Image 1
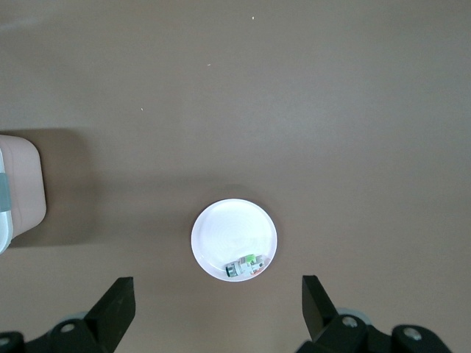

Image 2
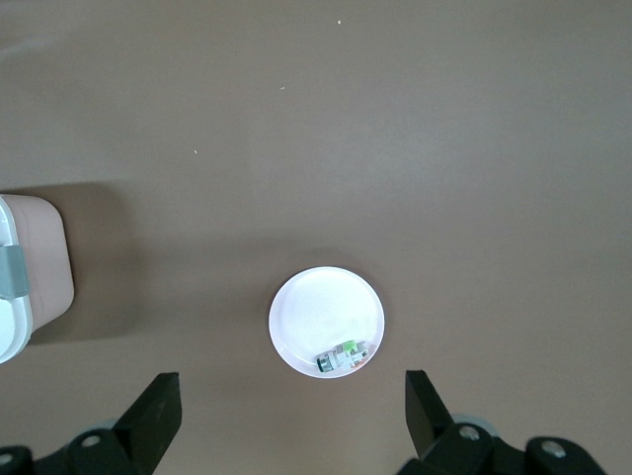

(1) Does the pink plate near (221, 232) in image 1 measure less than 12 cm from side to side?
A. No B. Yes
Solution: A
